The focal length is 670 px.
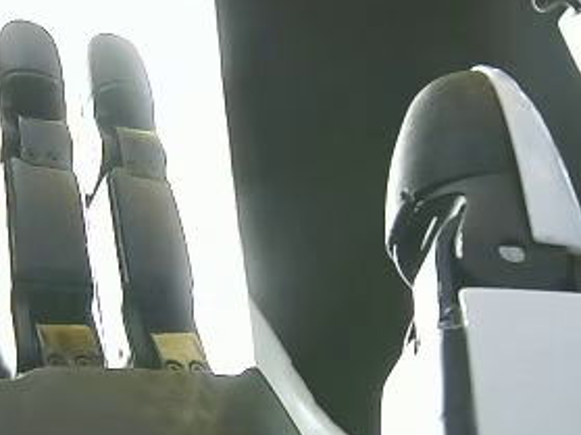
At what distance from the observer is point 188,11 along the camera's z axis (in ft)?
1.872

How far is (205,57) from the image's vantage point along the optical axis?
583 millimetres

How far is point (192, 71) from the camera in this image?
0.572 meters

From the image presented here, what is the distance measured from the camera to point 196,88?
1.882ft
